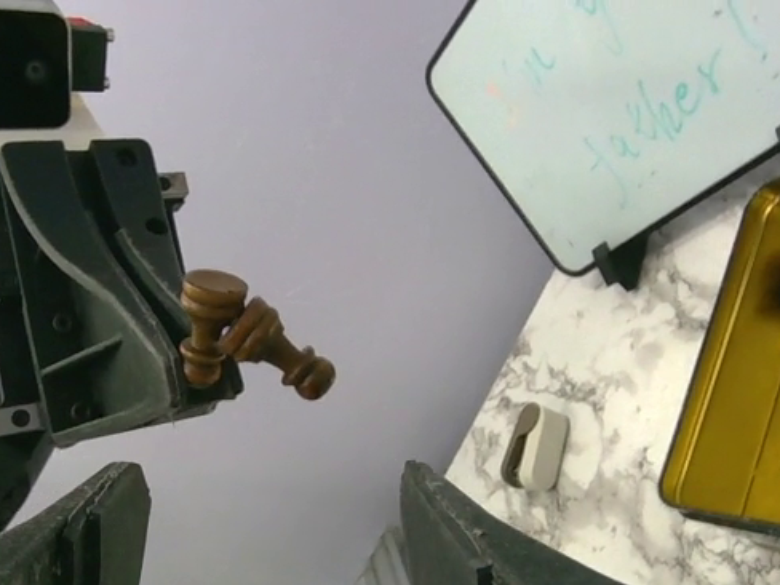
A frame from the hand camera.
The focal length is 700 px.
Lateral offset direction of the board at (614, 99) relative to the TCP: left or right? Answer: right
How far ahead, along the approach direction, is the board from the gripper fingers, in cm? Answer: 34.9
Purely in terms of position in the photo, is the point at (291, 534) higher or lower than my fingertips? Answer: lower
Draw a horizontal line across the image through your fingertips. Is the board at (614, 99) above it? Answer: yes
